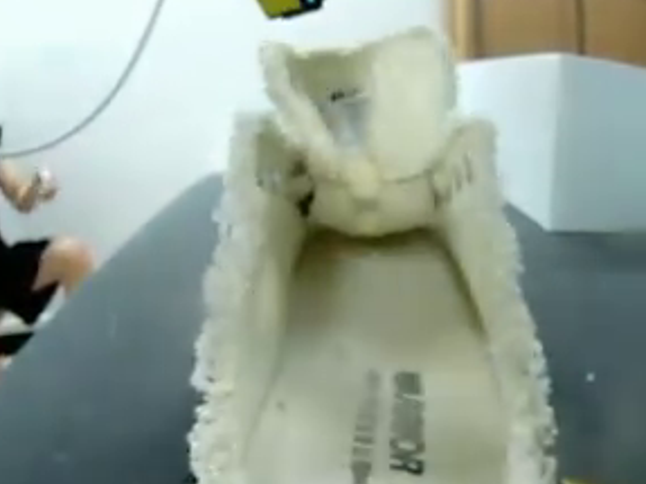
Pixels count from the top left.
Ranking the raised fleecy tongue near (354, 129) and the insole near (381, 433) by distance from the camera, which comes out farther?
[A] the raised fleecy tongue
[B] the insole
A
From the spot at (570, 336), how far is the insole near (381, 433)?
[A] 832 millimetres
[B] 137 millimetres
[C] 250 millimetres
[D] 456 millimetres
B
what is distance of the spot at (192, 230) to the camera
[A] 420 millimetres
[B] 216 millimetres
A
